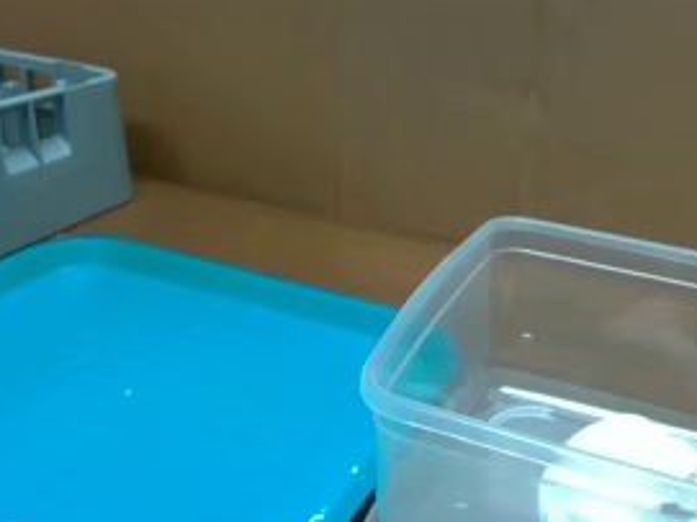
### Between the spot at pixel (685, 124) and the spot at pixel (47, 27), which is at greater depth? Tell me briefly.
The spot at pixel (47, 27) is the farther one.

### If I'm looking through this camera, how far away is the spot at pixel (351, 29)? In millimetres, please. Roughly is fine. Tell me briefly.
That's 633 mm.

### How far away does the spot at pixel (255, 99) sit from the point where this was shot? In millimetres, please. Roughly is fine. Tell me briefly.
That's 694 mm.

